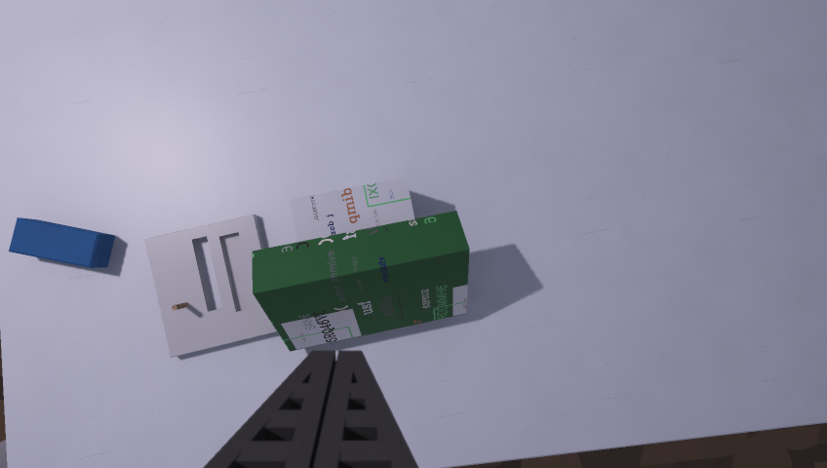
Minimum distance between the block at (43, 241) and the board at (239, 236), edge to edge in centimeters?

2.9

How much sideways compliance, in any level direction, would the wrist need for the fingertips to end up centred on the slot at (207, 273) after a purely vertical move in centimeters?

14.2

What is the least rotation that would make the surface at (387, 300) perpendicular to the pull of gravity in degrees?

55

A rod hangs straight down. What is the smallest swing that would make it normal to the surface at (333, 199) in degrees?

0

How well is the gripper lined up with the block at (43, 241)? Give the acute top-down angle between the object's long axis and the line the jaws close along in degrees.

11

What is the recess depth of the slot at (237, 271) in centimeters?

0.6

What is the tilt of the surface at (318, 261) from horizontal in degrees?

35

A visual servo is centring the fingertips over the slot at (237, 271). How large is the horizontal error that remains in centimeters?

11.7

